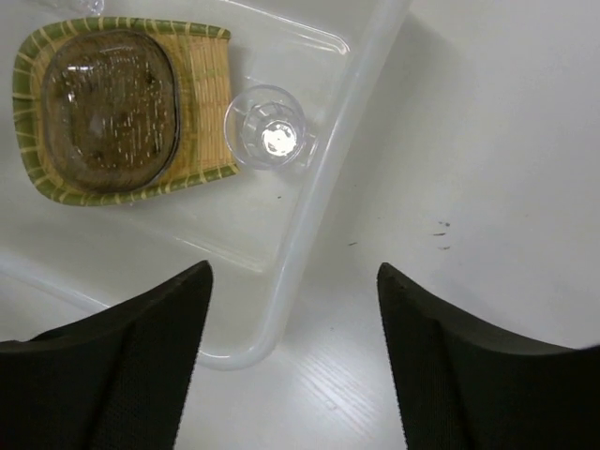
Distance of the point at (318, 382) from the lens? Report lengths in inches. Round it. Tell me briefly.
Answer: 15in from the camera.
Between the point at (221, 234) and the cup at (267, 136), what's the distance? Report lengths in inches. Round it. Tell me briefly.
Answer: About 4in, straight-line.
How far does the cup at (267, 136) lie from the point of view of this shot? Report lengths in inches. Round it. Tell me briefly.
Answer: It's about 14in away.
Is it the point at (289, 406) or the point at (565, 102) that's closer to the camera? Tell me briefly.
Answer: The point at (565, 102), by the look of it.
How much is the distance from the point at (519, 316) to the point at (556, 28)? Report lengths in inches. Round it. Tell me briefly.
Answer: Just about 10in.
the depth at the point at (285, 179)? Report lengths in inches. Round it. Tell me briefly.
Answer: 14in or so.
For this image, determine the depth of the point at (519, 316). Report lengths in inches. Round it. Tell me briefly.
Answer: About 13in from the camera.
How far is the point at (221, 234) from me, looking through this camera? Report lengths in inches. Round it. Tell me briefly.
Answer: Somewhere near 14in.
